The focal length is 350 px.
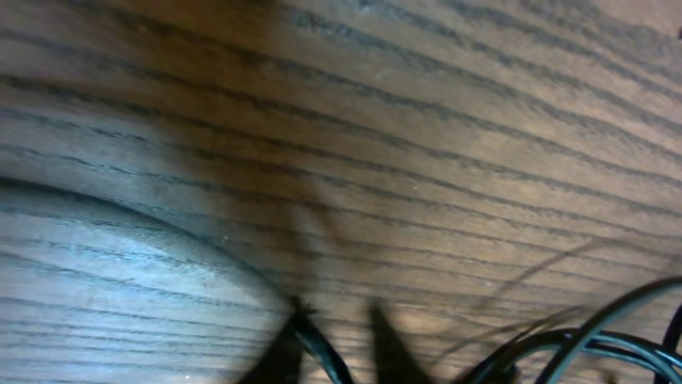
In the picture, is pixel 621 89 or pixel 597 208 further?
pixel 597 208

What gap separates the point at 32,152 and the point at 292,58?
0.171ft

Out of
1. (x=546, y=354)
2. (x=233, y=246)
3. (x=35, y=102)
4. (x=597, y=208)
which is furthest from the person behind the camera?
(x=546, y=354)

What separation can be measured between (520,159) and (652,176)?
58 mm

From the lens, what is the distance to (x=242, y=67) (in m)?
0.066

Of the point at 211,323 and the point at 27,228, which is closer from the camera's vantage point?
the point at 27,228

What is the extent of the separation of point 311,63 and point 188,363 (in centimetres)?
9.6

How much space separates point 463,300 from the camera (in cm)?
12.5

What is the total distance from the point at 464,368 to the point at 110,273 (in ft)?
0.472

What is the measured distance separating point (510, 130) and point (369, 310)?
0.070 meters

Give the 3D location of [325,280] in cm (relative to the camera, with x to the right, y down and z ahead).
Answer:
(-0.5, 2.6, 10.2)

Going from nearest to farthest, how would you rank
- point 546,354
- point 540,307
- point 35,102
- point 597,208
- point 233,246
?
point 35,102, point 233,246, point 597,208, point 540,307, point 546,354

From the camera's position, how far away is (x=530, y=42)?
78mm

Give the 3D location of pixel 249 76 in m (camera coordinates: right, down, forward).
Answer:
(-0.018, -0.023, 0.067)

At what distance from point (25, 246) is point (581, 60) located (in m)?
0.135

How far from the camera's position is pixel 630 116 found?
3.88 inches

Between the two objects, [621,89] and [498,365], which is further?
[498,365]

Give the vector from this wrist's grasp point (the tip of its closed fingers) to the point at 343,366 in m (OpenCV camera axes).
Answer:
(0.001, 0.026, 0.024)

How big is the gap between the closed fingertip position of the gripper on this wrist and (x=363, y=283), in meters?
0.015

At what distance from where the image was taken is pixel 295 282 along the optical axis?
99 millimetres

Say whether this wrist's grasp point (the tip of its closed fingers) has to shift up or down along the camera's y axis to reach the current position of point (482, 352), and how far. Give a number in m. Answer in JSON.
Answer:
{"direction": "down", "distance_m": 0.036}

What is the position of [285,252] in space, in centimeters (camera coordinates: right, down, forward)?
(-1.5, 1.6, 9.2)

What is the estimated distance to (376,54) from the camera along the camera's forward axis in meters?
0.071

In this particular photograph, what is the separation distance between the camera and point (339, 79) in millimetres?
72

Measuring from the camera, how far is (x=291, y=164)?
79 millimetres

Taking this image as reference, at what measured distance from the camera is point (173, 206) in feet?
0.254

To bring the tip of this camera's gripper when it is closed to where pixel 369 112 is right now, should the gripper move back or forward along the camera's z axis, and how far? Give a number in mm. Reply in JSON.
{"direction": "back", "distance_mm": 18}
